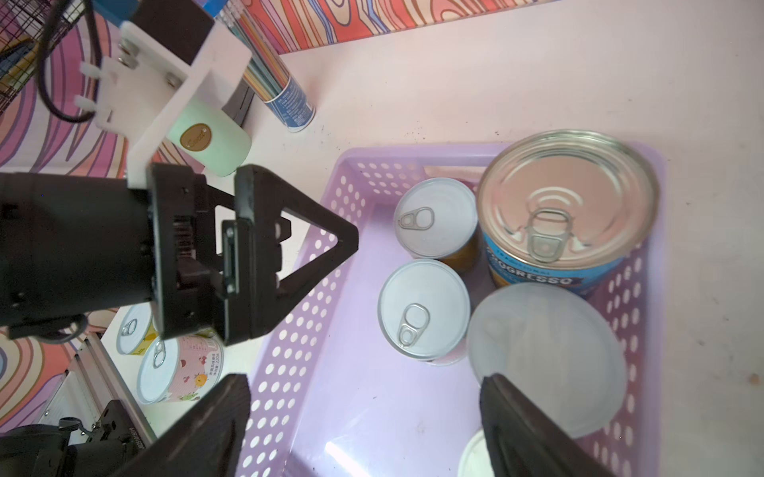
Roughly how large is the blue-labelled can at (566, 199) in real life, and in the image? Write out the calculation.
Actual size ≈ 8.9 cm
Edge pixels: (557, 285), (575, 130)
Apparent size = sqrt((575 - 557)^2 + (285 - 130)^2) = 156 px
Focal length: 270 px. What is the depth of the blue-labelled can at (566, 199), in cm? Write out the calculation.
Depth = focal length * actual size / apparent size = 270 * 8.9 / 156 = 15.4 cm
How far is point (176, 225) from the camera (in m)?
0.110
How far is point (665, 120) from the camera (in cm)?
25.0
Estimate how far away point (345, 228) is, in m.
0.165
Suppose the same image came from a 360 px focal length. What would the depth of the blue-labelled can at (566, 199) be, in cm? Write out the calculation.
Depth = focal length * actual size / apparent size = 360 * 8.9 / 156 = 20.5 cm
